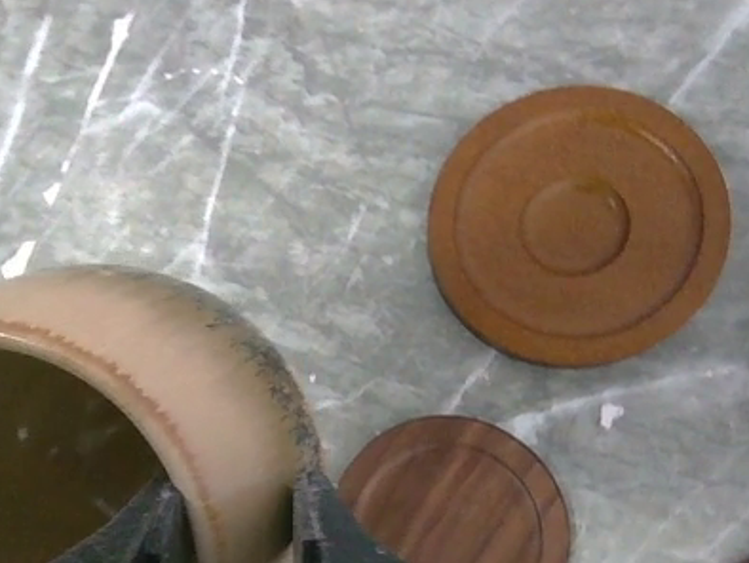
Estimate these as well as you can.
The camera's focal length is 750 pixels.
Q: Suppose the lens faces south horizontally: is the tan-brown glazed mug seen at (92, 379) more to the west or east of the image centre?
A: east
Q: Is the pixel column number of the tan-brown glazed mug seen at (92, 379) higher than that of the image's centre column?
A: no
